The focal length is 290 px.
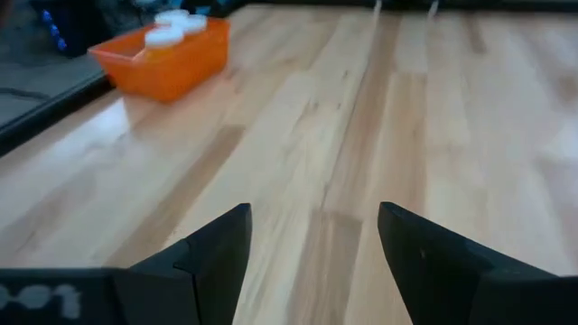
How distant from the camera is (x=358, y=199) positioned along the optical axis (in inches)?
8.87

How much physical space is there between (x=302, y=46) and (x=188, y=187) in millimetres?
325

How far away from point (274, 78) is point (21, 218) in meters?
0.29

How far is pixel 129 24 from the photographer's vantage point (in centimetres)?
315.4

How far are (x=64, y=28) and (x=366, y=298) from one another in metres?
3.32

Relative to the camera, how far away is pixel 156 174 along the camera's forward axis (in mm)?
256

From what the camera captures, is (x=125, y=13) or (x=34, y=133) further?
(x=125, y=13)

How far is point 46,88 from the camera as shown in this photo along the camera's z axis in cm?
223.3

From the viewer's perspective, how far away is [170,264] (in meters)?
0.06

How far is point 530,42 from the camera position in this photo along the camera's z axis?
0.44 metres

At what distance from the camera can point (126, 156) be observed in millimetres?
276

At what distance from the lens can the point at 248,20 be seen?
590mm

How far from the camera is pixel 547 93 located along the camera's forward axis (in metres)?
0.33

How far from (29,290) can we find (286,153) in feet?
0.78

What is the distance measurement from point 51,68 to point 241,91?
3027mm

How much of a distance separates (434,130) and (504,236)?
0.407 ft

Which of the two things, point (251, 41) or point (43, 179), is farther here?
point (251, 41)

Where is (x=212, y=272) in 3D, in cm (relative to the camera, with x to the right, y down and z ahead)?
(-1.9, 2.5, 6.9)

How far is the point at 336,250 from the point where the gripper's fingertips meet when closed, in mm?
93

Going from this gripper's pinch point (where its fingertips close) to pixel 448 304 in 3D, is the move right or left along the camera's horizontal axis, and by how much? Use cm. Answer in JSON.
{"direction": "right", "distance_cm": 2.5}

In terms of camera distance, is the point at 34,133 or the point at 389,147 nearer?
the point at 389,147

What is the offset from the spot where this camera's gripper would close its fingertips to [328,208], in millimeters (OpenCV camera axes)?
(18, 13, 111)

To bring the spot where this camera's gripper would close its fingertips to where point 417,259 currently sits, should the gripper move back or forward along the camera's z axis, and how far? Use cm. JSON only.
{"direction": "back", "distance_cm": 3.2}

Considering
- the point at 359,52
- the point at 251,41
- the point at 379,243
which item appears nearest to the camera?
the point at 379,243

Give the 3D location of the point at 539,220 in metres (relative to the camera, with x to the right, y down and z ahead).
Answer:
(0.175, 0.039, 0.203)

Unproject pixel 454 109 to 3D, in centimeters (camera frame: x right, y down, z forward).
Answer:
(17.7, -6.0, 31.4)

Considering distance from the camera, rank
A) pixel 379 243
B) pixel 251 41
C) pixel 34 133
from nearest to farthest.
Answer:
pixel 379 243 → pixel 34 133 → pixel 251 41
